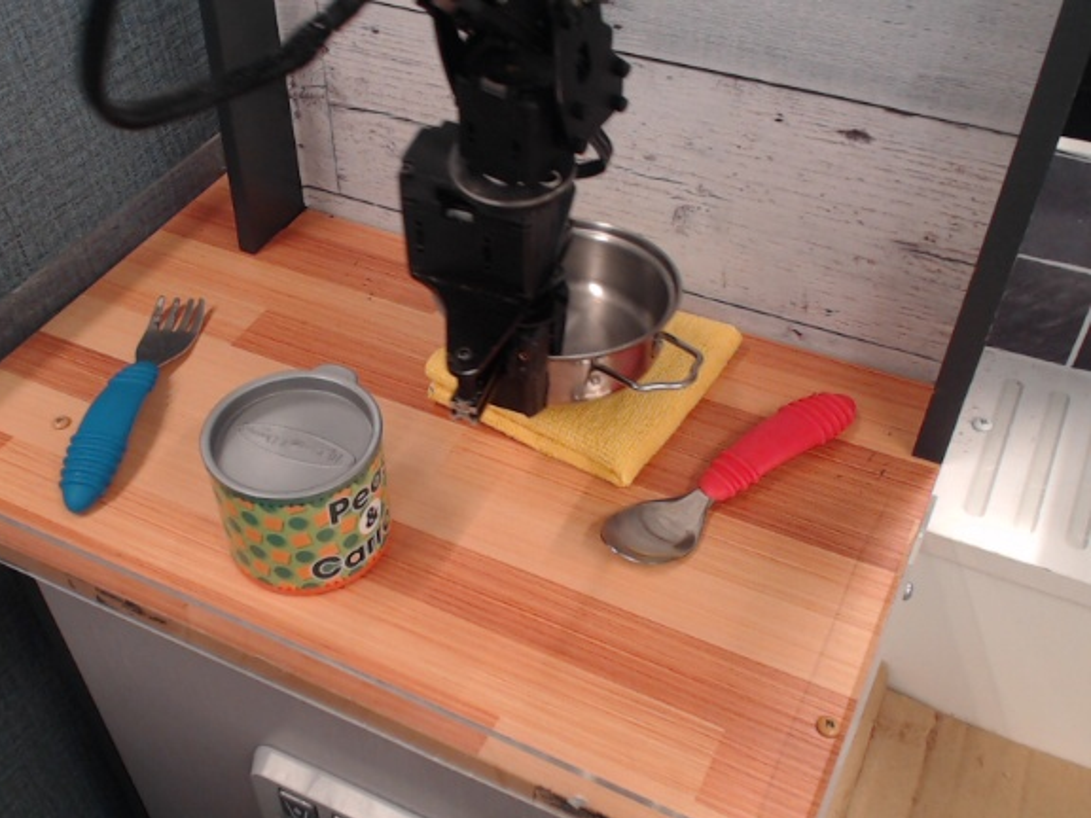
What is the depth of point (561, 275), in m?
0.419
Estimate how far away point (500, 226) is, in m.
0.370
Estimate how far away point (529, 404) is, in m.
0.430
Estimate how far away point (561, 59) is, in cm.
31.5
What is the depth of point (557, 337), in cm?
43.4
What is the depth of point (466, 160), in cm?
36.2
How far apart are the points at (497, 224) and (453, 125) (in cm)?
3.9
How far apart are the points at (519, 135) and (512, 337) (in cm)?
7.9
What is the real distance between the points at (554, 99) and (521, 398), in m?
0.129
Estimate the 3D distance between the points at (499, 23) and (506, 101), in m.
0.048
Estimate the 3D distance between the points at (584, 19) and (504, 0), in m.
0.039
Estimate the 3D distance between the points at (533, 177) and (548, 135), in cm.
1.3
